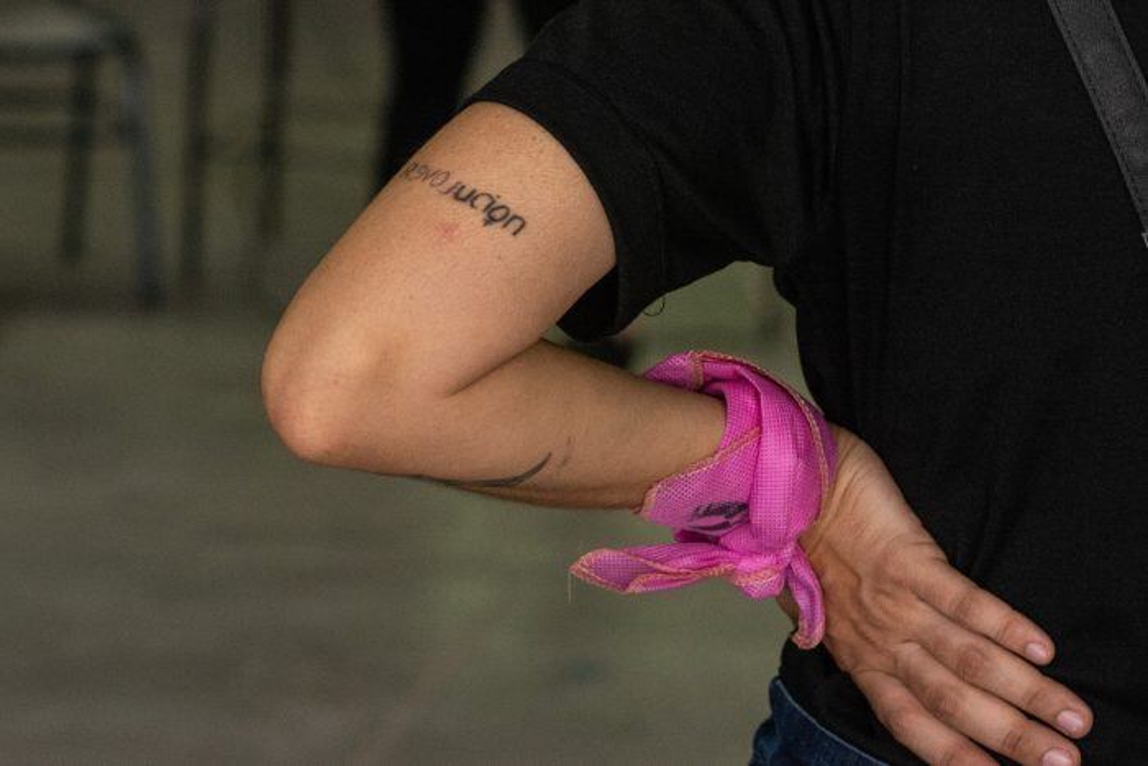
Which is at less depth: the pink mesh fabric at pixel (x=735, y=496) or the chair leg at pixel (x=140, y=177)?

the pink mesh fabric

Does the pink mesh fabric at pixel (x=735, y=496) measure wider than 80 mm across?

yes

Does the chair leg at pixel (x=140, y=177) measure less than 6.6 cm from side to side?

yes

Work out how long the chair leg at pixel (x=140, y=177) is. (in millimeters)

406 mm

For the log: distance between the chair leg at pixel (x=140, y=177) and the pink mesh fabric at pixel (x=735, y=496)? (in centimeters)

332.1 cm

